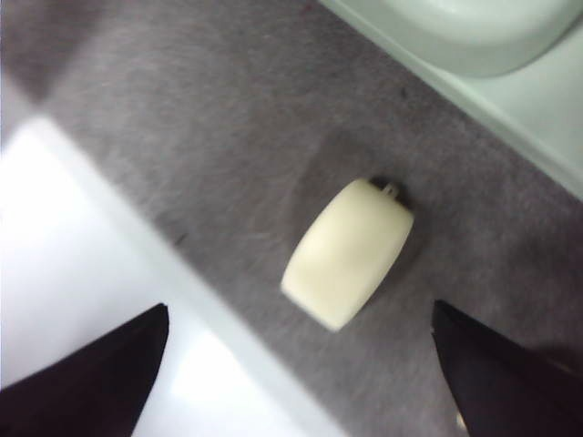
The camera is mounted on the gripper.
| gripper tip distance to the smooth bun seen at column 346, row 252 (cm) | 4.6 |
